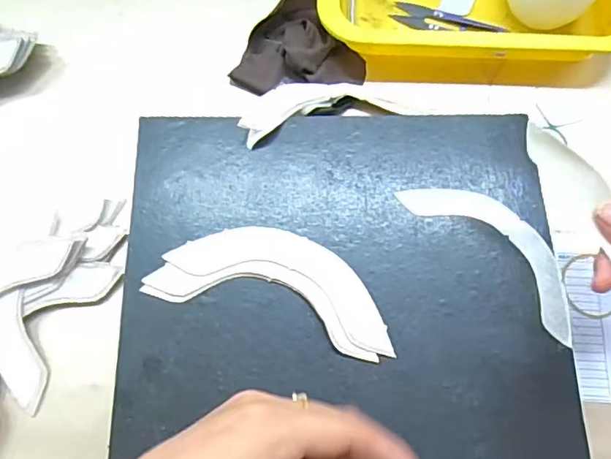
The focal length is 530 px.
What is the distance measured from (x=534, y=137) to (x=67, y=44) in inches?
14.83

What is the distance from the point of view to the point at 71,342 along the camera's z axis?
37.8cm

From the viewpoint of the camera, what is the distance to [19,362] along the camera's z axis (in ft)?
1.217

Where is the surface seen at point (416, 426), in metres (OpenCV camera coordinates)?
(0.072, 0.128, 0.344)

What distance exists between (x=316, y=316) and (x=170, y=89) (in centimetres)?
22.6

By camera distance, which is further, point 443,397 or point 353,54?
point 353,54

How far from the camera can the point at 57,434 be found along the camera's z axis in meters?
0.363

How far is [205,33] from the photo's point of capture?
17.55 inches

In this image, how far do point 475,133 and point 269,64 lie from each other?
17.2 cm

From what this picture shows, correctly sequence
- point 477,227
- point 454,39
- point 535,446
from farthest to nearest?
point 454,39 → point 477,227 → point 535,446

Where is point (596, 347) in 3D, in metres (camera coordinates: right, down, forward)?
(0.206, 0.084, 0.376)

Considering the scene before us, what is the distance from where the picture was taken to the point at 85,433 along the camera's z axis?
362 mm

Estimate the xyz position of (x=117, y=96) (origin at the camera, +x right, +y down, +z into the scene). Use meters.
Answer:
(-0.157, -0.110, 0.441)

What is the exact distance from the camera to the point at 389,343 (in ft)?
1.167

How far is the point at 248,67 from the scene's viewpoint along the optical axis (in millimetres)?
430

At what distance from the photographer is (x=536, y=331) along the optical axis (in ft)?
1.184

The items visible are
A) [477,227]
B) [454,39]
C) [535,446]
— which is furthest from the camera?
[454,39]

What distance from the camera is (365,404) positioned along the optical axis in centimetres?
34.9

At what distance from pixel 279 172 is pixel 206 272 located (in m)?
0.091

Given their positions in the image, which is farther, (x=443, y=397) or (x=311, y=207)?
(x=311, y=207)

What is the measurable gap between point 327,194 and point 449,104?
0.125 meters

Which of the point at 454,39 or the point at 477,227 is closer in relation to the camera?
the point at 477,227

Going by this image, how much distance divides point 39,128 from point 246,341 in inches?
9.82
